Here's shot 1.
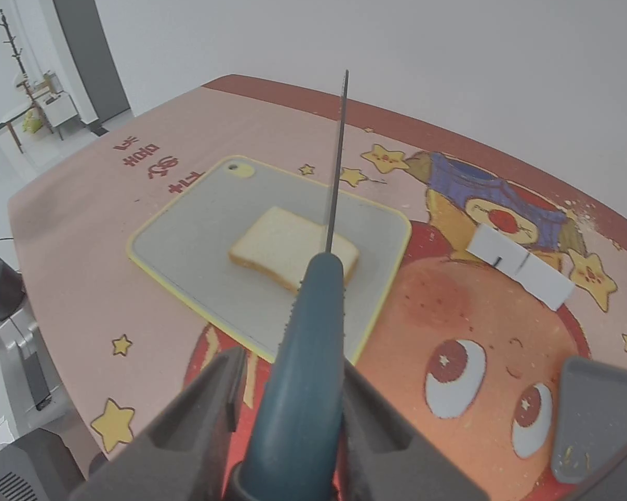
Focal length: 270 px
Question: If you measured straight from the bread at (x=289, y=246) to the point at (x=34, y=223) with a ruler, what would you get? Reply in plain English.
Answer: Between the bread at (x=289, y=246) and the point at (x=34, y=223), the distance is 382 mm.

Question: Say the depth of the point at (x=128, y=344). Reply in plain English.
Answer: The distance from the camera to the point at (x=128, y=344) is 198 mm.

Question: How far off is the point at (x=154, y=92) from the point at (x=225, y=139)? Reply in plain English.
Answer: Between the point at (x=225, y=139) and the point at (x=154, y=92), the distance is 835 mm.

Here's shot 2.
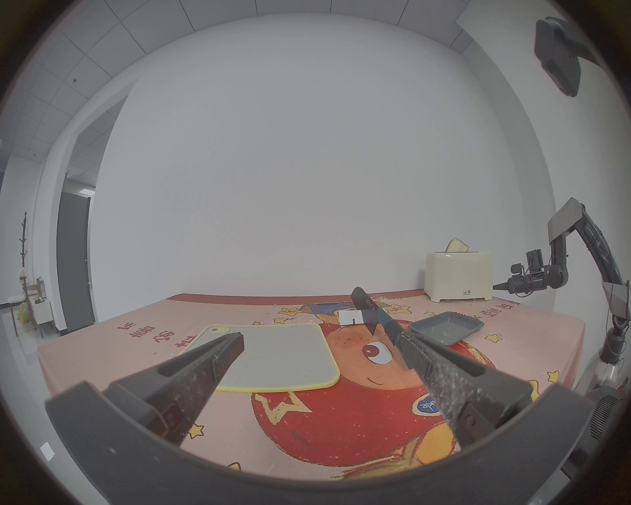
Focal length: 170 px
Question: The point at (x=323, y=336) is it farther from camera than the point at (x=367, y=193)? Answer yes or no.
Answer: No

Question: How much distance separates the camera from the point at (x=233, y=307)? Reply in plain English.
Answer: From the viewpoint of this photo, the point at (x=233, y=307) is 486 mm away.

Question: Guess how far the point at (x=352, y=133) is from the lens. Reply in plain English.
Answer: The z-distance from the camera to the point at (x=352, y=133) is 638 mm.

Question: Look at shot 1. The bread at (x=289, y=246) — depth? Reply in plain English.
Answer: The estimated depth of the bread at (x=289, y=246) from the camera is 247 mm.

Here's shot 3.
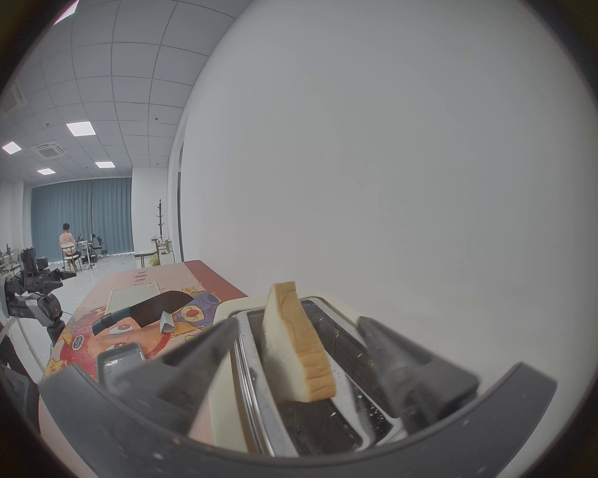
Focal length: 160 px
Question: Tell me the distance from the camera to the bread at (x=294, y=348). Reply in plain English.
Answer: From the look of it, the bread at (x=294, y=348) is 67 mm from the camera.

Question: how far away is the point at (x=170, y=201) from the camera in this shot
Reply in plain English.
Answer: The distance between the lens and the point at (x=170, y=201) is 2562 mm.

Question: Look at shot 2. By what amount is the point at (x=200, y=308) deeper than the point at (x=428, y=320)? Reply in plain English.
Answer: Depth-wise, the point at (x=200, y=308) exceeds the point at (x=428, y=320) by 122 mm.

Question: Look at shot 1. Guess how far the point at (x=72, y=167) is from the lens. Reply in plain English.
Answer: The range from the camera to the point at (x=72, y=167) is 346 mm.

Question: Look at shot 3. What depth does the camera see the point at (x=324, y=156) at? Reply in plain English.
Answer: Relative to the camera, the point at (x=324, y=156) sits at a depth of 254 mm.

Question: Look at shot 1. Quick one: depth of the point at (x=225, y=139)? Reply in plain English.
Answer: Measured from the camera, the point at (x=225, y=139) is 384 mm away.

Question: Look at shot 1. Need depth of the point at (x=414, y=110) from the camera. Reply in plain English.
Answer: The camera is separated from the point at (x=414, y=110) by 429 mm.

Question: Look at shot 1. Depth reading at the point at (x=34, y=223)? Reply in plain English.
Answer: Measured from the camera, the point at (x=34, y=223) is 269 mm away.

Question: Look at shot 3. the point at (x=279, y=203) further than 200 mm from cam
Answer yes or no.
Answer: Yes

